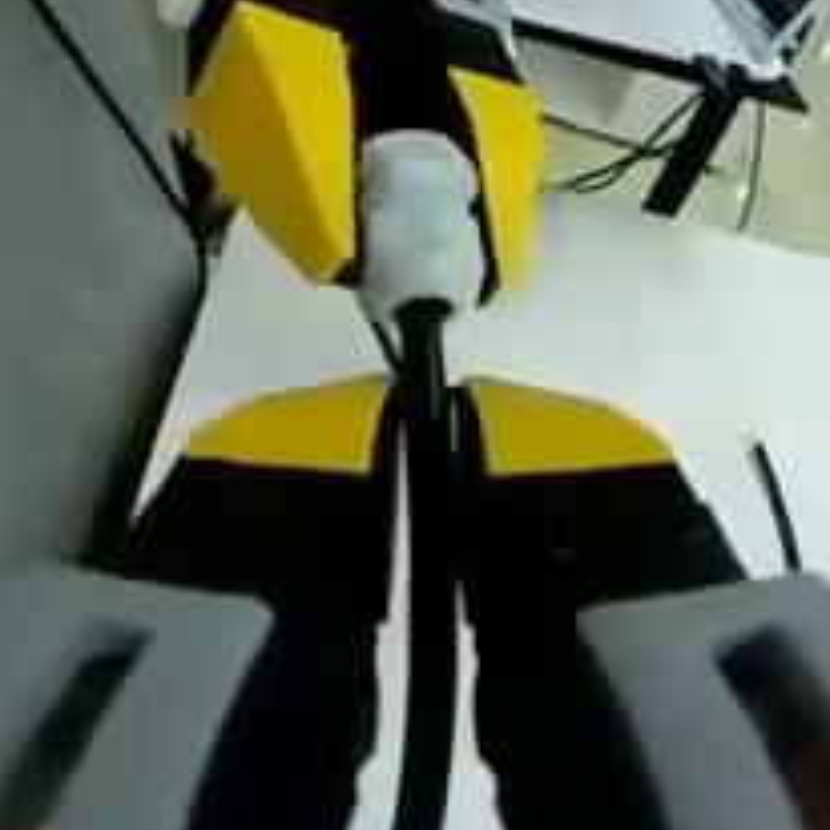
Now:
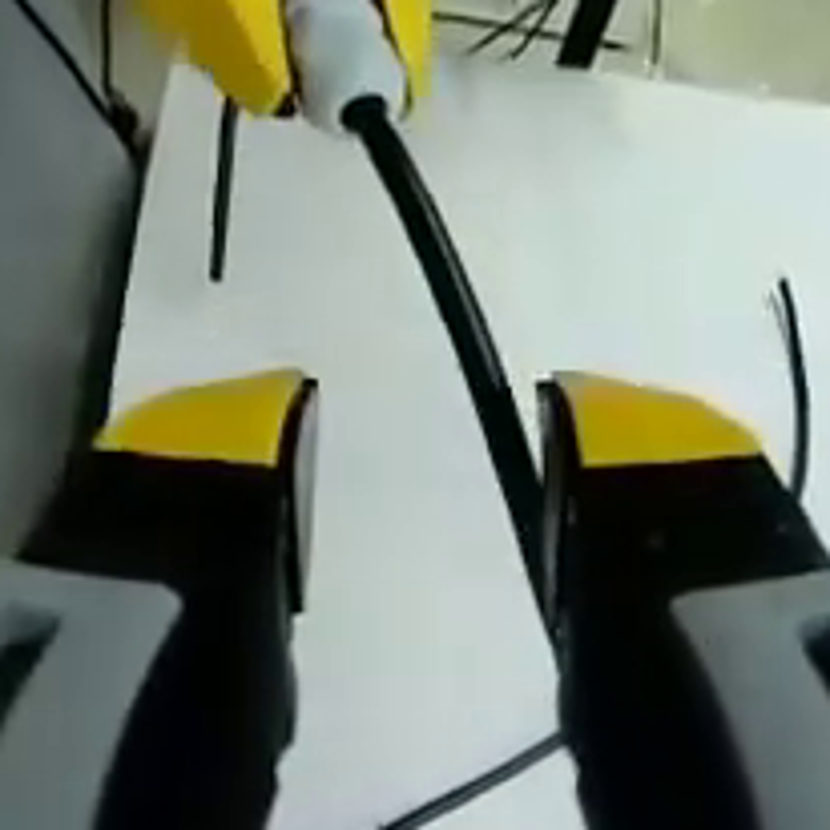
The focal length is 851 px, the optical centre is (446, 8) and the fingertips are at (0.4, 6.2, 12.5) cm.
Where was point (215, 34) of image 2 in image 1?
[277, 181]
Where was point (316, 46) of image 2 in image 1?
[387, 222]
